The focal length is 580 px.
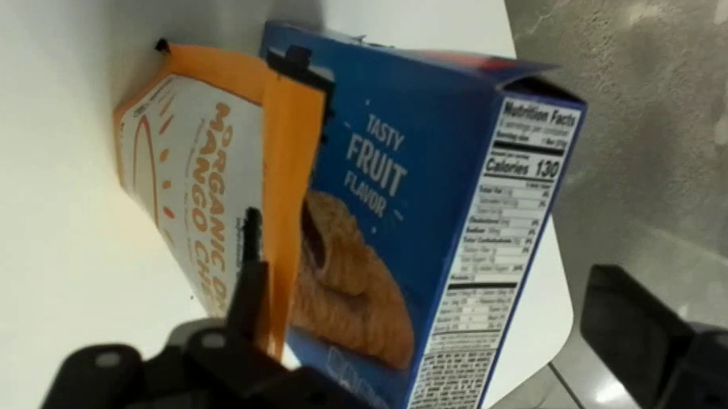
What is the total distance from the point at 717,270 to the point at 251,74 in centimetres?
268.4

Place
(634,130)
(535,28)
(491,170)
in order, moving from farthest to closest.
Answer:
(634,130) → (535,28) → (491,170)

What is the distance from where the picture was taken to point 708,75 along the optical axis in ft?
6.50

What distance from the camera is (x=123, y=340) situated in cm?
35.2

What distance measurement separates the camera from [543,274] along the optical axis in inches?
20.86

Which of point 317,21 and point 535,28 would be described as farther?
point 535,28

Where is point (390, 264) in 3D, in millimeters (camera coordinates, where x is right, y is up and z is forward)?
(10, -23, 219)

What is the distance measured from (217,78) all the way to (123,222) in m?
0.13

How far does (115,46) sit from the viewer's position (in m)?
0.29

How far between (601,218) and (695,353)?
2.00 meters

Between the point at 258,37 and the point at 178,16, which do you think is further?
the point at 258,37

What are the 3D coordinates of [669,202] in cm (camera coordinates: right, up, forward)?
(105.4, 0.5, 213.1)

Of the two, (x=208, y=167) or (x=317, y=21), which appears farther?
(x=317, y=21)

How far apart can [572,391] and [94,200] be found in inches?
85.49

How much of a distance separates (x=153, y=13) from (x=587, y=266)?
196.2 cm

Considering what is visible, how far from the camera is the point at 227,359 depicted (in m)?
0.11

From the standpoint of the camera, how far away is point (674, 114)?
196.8cm

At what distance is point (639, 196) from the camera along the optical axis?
6.688 feet

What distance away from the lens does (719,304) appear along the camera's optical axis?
8.463 ft

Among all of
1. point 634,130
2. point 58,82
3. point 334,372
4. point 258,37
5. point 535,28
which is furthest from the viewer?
point 634,130

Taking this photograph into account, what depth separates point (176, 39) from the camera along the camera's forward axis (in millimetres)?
306

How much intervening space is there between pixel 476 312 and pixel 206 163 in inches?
4.60

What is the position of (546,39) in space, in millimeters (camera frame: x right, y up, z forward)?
(470, 430, 1588)
